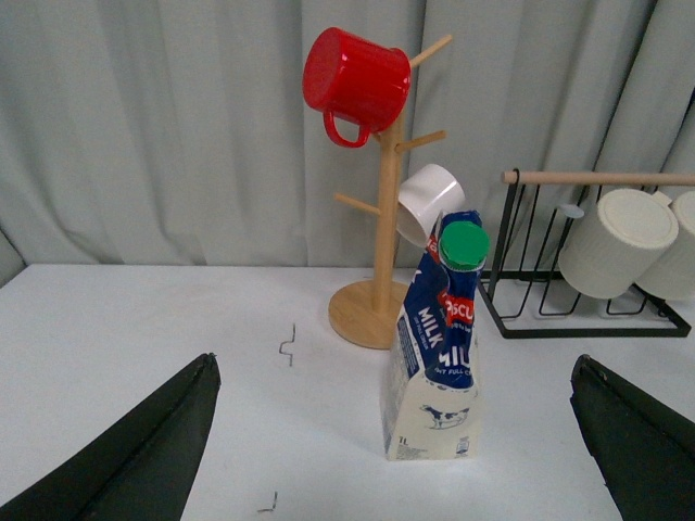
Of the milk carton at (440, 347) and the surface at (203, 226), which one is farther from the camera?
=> the surface at (203, 226)
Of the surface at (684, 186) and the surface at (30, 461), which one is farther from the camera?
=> the surface at (684, 186)
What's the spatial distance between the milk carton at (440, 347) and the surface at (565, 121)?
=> 347 mm
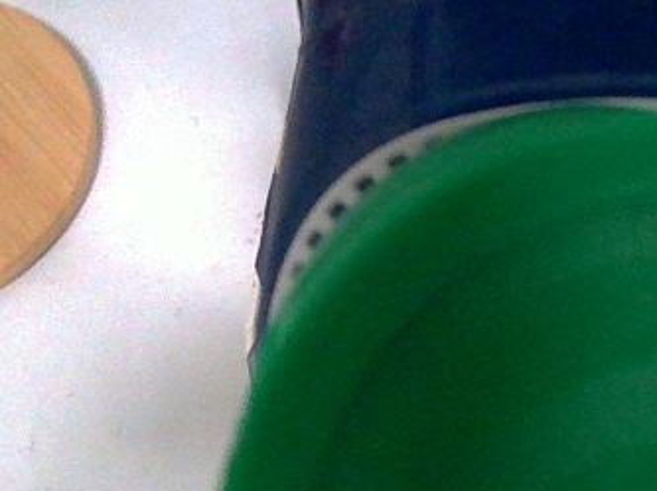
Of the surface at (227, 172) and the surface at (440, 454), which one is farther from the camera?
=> the surface at (227, 172)
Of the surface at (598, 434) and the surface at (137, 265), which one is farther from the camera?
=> the surface at (137, 265)
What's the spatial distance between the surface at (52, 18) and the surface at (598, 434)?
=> 297 mm
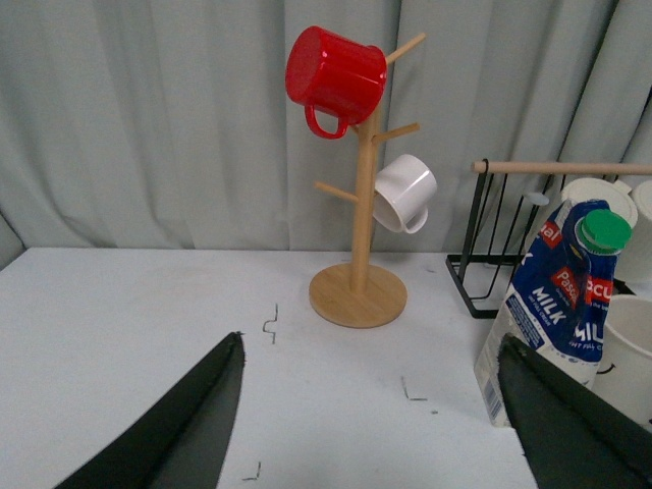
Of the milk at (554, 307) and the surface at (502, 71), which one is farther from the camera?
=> the surface at (502, 71)
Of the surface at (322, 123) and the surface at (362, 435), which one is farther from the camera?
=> the surface at (322, 123)
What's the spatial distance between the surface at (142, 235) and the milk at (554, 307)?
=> 540 mm
